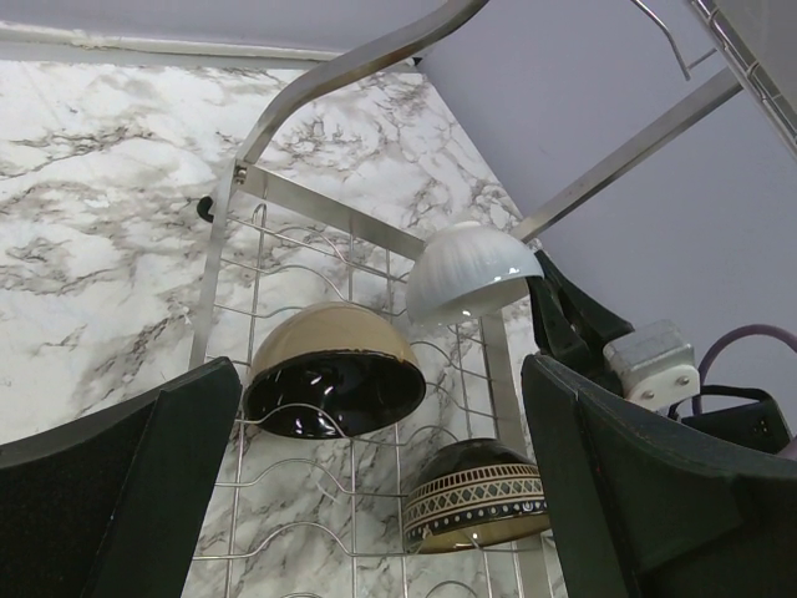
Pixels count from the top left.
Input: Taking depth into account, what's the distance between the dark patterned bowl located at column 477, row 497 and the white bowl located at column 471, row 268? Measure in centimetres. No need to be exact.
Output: Roughly 16 cm
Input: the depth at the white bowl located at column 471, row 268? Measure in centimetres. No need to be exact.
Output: Roughly 36 cm
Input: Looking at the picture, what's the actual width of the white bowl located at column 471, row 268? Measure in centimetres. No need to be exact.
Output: Roughly 10 cm
